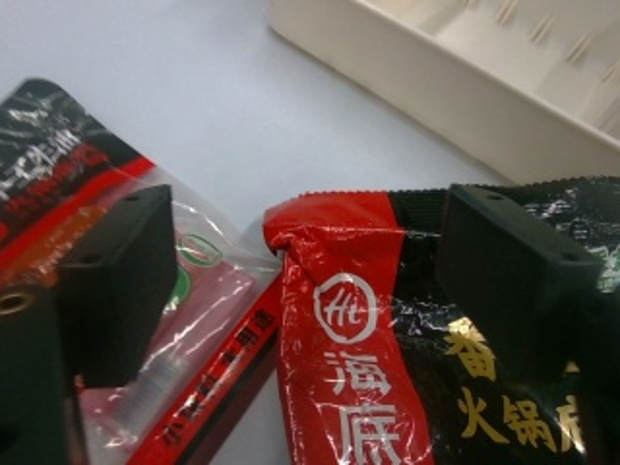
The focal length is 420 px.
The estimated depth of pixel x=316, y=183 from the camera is eight inches.
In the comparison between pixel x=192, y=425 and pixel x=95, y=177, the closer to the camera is pixel x=192, y=425.
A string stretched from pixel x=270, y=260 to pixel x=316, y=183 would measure two inches.
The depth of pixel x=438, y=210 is seven inches.
